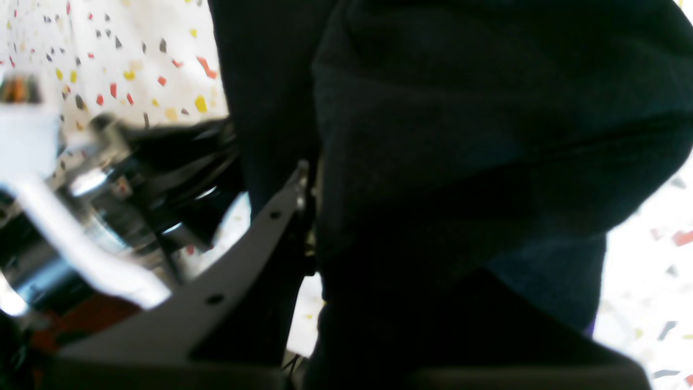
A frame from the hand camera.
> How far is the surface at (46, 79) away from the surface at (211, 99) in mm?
Approximately 199 mm.
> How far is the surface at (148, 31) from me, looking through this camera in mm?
Close to 217 mm.
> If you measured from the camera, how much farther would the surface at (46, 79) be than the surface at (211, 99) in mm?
It's 60 mm deeper.
